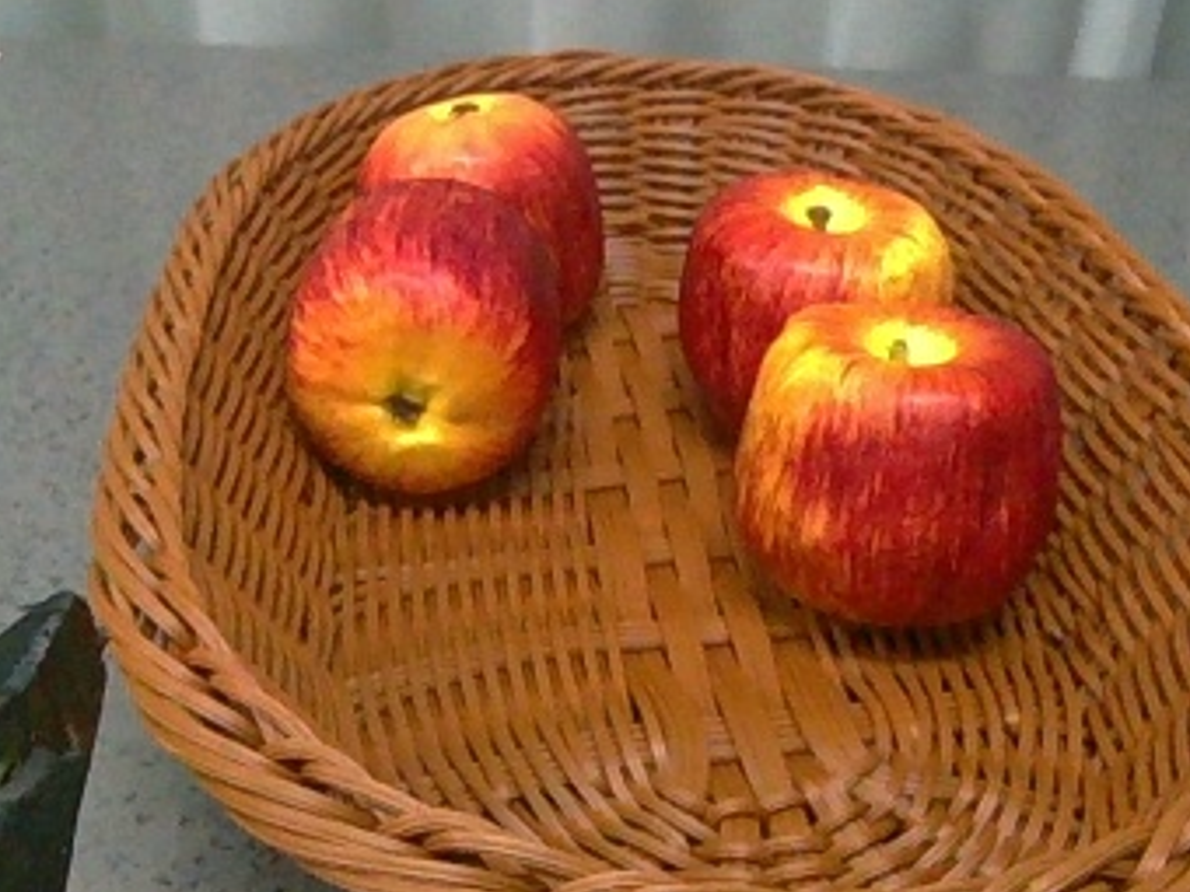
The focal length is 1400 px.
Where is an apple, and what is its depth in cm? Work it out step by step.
Position in the image: (904, 425)
Endpoints: (736, 454), (1057, 476)
Size in pixels = √((1057 - 736)² + (476 - 454)²) = 322 px
Physical size ≈ 6.5 cm
Distance from the camera = focal length × physical size / size in pixels = 1400 × 6.5 / 322 = 28.3 cm
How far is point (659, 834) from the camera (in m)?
0.258
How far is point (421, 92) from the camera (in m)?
0.436
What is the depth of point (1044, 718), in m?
0.284
